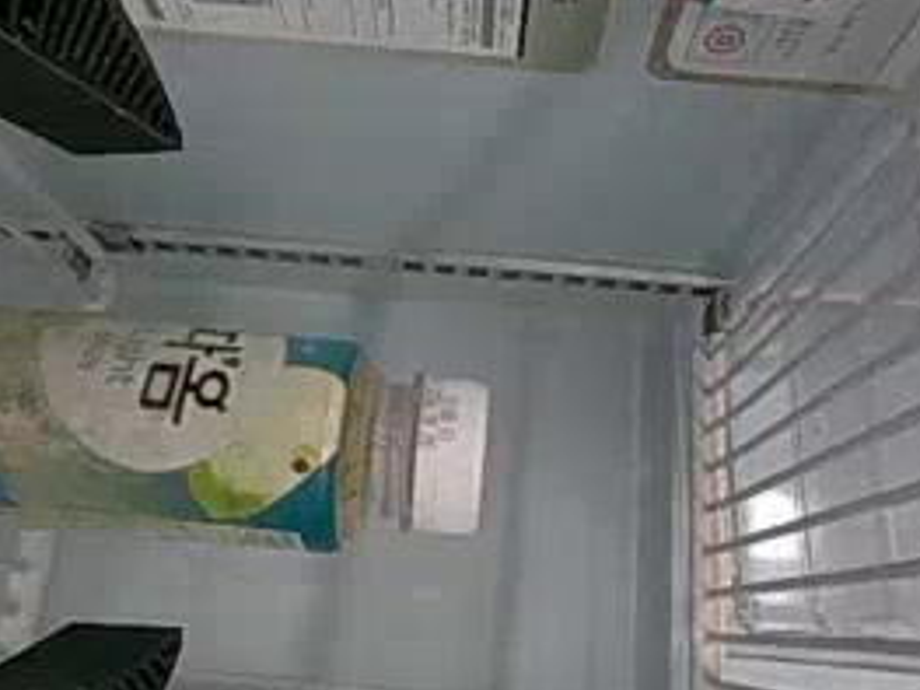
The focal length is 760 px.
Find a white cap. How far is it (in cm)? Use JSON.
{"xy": [453, 397], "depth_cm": 18.9}
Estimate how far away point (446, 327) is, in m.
0.36
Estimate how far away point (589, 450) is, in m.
0.35
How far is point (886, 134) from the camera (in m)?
0.20
